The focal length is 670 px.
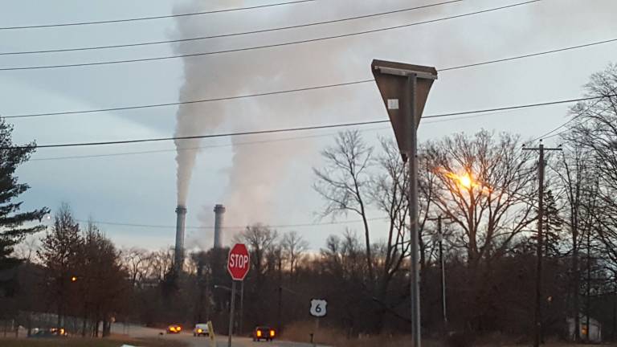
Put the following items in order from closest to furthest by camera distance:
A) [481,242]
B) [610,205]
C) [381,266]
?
[610,205], [481,242], [381,266]

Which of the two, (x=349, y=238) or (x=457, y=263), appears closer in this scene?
(x=457, y=263)

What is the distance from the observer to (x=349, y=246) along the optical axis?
77812 mm

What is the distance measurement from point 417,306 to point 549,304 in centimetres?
5393

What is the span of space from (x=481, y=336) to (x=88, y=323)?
32.2 meters

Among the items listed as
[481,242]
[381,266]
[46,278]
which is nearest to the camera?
[46,278]

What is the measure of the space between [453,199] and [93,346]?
3485 cm

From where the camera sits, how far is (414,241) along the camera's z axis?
6.00m

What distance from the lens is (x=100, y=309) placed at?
50.8 meters

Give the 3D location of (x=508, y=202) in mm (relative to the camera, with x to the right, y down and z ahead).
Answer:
(16933, 2487, 56969)

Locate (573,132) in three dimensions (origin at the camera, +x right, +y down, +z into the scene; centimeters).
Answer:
(1695, -260, 4300)

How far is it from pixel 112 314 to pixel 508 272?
1280 inches

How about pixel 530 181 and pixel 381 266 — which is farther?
pixel 381 266

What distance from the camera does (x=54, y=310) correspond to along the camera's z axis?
5756cm

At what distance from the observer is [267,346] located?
185 ft

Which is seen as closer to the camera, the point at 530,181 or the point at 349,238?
the point at 530,181

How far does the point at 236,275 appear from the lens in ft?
35.0

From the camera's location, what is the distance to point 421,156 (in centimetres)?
5906

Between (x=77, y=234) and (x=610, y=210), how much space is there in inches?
1445

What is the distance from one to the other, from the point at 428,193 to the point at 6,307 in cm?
3865

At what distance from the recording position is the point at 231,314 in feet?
33.4

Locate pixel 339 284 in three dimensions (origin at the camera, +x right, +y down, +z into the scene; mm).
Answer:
(3189, 11472, 69250)

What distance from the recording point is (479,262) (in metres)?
55.2
